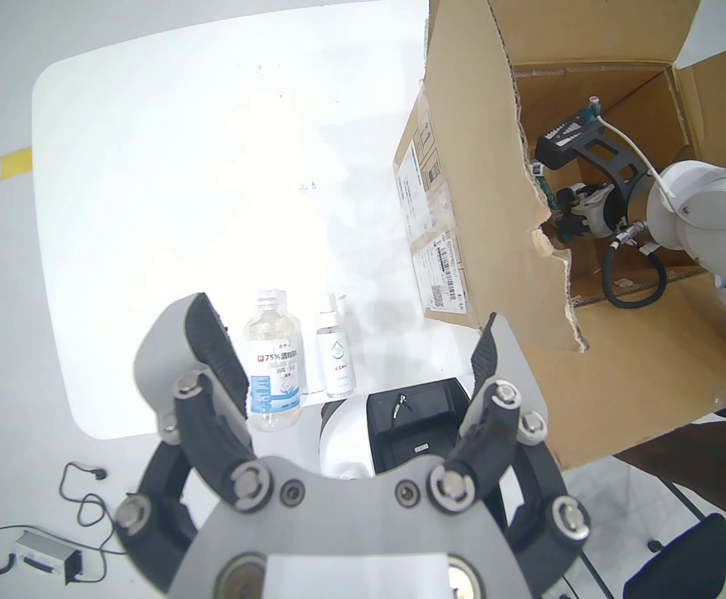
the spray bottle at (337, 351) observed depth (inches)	14
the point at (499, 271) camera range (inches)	7
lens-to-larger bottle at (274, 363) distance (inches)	13
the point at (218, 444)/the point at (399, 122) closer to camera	point at (218, 444)
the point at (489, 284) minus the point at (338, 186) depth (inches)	-8
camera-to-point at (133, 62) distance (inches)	15
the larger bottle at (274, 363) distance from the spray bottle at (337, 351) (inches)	3
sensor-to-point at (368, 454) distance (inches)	27
